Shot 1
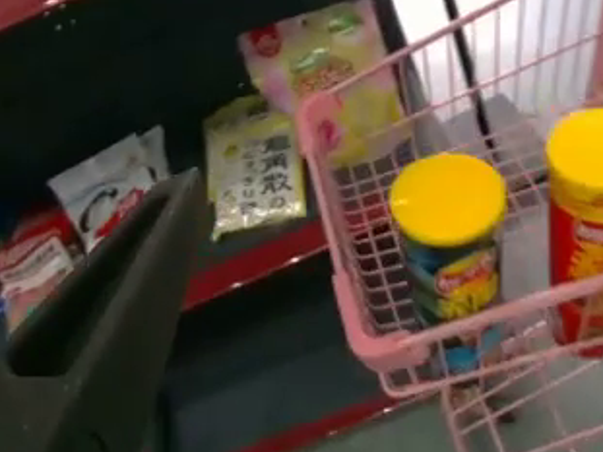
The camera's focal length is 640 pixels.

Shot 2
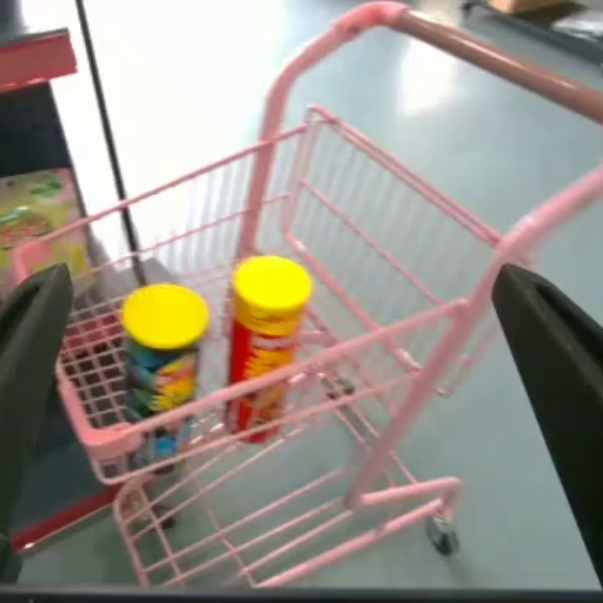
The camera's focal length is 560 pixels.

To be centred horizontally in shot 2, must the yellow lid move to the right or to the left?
right
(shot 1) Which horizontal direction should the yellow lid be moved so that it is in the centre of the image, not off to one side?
left
